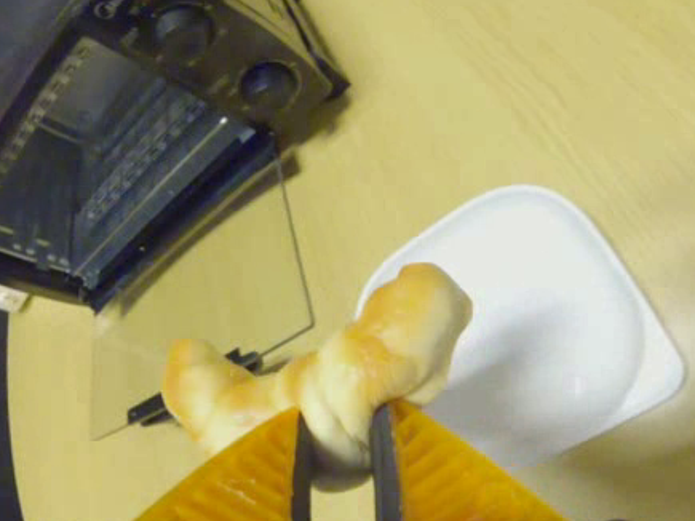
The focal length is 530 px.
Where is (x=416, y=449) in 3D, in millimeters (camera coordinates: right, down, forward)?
(16, 51, 113)

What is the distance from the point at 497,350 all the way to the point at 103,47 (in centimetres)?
27.4

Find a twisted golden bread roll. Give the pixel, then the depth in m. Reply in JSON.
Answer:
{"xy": [333, 365], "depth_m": 0.135}

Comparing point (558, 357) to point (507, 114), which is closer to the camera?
point (558, 357)

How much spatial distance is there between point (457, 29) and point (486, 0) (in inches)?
1.26

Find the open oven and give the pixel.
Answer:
(141, 101)

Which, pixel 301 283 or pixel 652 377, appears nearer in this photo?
pixel 652 377

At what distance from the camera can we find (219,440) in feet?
0.456

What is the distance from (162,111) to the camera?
439 mm

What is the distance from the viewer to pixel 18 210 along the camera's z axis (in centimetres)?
41.1

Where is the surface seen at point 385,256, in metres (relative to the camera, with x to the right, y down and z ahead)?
(0.022, -0.002, 0.292)

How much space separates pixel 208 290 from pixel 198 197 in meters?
0.080

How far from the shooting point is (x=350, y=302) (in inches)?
11.75

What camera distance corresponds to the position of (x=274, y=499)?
93 millimetres

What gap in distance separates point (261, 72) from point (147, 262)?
0.686ft

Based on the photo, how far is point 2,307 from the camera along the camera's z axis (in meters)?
0.660

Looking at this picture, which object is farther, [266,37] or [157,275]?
[157,275]

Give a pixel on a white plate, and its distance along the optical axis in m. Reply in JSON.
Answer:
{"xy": [555, 325], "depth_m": 0.215}

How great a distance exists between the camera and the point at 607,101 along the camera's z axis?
23.0 cm

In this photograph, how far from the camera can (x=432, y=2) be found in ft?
1.080
